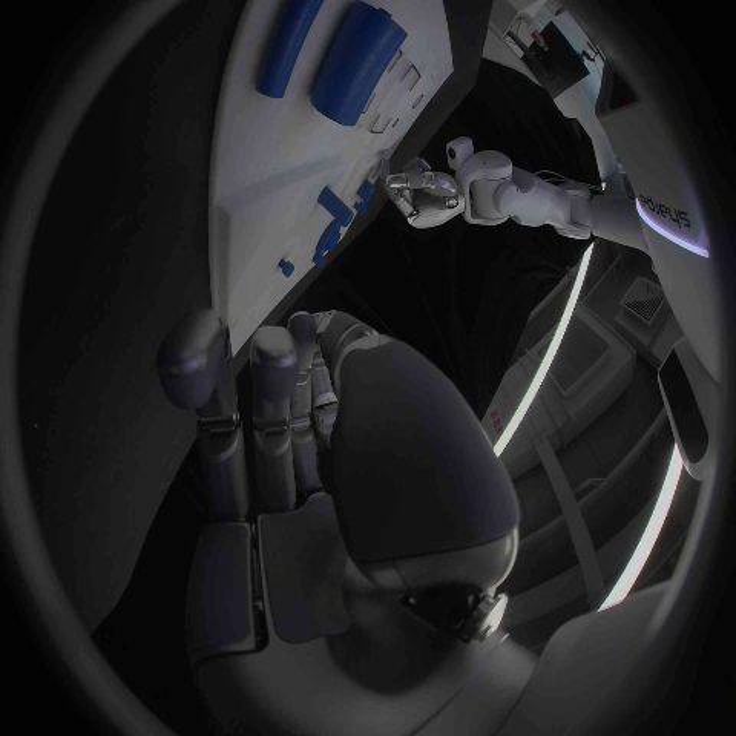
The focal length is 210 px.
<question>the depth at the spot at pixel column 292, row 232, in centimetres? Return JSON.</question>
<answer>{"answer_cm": 17.8}</answer>
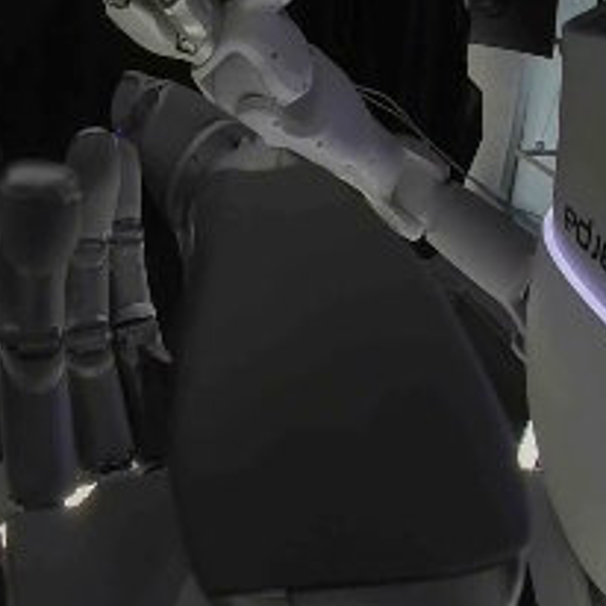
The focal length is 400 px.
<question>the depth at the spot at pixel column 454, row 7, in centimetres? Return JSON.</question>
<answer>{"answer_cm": 134.8}</answer>
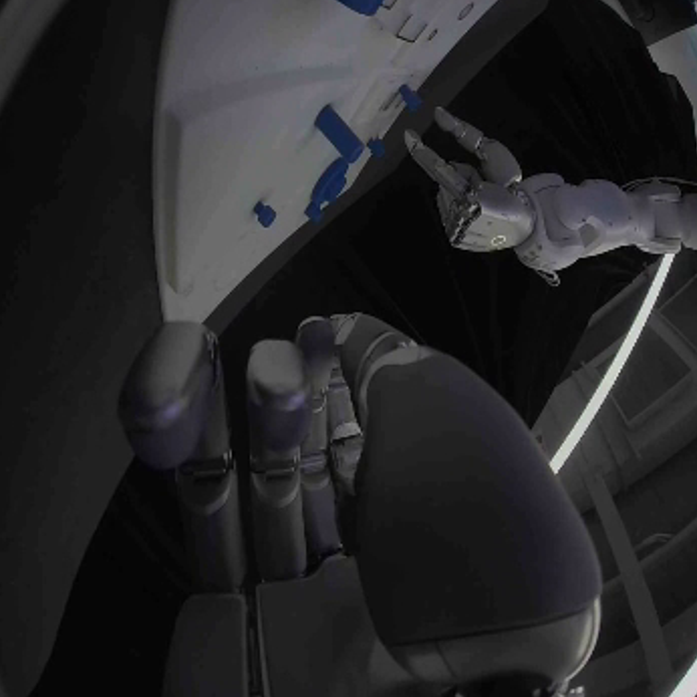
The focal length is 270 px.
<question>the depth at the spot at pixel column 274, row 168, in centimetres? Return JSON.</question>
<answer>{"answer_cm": 17.9}</answer>
